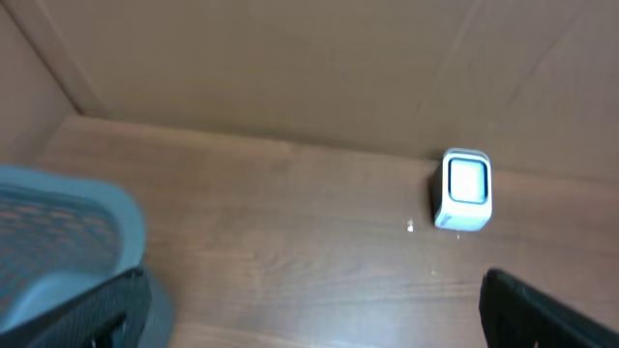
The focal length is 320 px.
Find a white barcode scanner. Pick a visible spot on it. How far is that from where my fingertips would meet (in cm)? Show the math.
Where the fingertips would meet: at (308, 286), depth ≈ 9.5 cm
White barcode scanner: at (462, 174), depth ≈ 56.2 cm
Forward = object depth - fingertip depth = 56.2 - 9.5 = 46.7 cm
Right of the fingertips ≈ 27.3 cm
Down from the fingertips ≈ -3.5 cm
Straight-line distance = √(forward² + right² + down²) = √(46.7² + 27.3² + (-3.5)²) = 54.2 cm
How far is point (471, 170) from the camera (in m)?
0.564
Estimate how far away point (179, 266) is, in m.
0.522
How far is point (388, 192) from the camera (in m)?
0.628
